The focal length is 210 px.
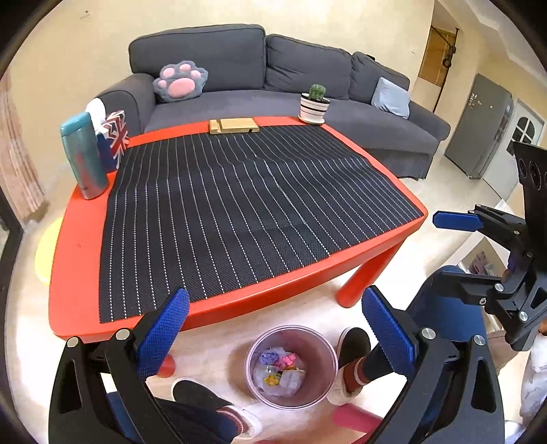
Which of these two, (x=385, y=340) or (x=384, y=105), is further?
(x=384, y=105)

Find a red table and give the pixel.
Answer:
(79, 260)

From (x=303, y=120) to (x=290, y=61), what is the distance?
2.539 ft

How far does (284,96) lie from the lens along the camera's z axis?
38.91 inches

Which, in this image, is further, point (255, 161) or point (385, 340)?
point (255, 161)

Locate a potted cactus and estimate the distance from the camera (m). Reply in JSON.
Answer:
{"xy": [315, 104], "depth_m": 0.546}

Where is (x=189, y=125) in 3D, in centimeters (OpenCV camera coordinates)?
(-24.6, -30.2, 50.9)

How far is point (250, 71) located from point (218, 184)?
1.073 m

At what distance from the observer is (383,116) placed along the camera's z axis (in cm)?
109.4

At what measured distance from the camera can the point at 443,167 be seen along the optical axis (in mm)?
2007

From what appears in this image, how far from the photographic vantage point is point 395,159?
4.080ft

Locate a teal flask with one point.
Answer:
(84,155)

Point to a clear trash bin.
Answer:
[291,367]

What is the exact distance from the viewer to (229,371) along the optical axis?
52.0 centimetres

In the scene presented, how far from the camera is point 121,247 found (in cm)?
23.1

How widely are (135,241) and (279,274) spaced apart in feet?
0.652

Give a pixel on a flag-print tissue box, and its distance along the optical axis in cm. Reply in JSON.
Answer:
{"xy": [115, 138], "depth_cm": 31.7}

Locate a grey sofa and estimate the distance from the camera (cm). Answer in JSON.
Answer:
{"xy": [239, 68], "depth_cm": 92.5}

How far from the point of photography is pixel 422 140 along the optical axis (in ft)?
3.866

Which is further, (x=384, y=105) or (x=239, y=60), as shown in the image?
(x=384, y=105)

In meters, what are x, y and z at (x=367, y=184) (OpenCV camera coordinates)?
(0.194, -0.100, 0.408)

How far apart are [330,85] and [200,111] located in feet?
3.127

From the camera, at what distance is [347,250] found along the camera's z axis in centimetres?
28.1
